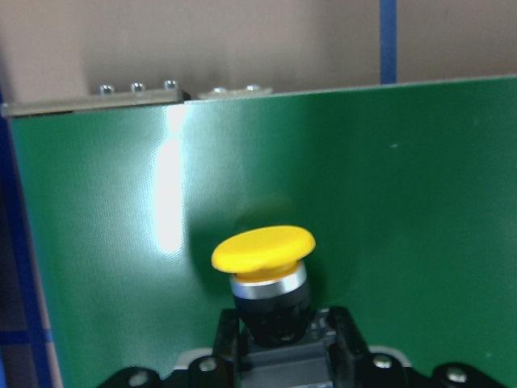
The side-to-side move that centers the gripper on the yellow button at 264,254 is 0.01 meters left.
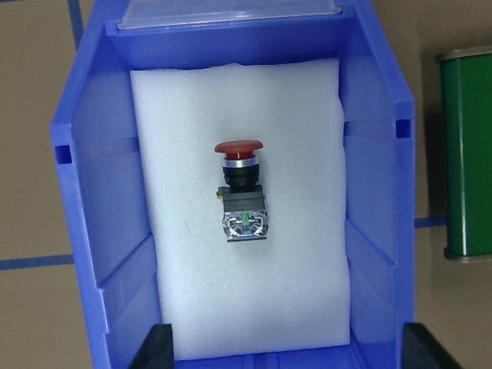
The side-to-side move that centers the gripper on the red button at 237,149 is 0.03 meters left.
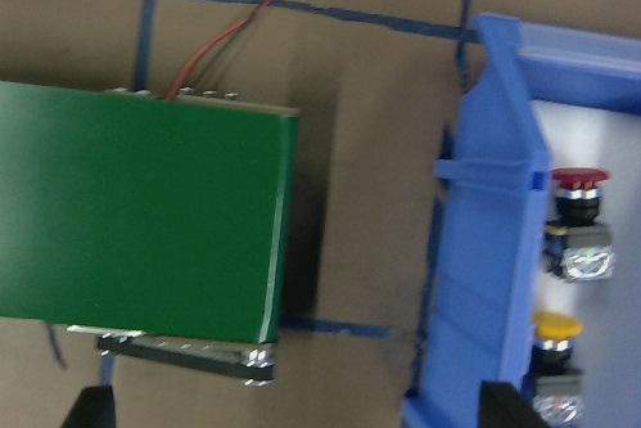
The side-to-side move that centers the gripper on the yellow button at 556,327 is 0.20 meters right.
